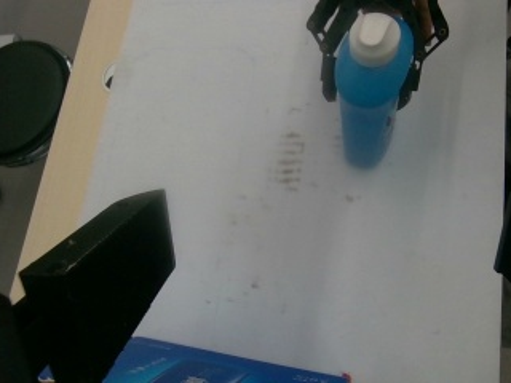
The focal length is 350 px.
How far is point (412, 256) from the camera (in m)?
0.37
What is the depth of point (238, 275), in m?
0.40
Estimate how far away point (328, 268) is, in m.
0.38
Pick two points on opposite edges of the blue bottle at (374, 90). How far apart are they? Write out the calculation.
Actual span ≈ 4.6 cm
Edge pixels: (335, 80), (397, 97)
Span in pixels = √((397 - 335)² + (97 - 80)²) = 64 px
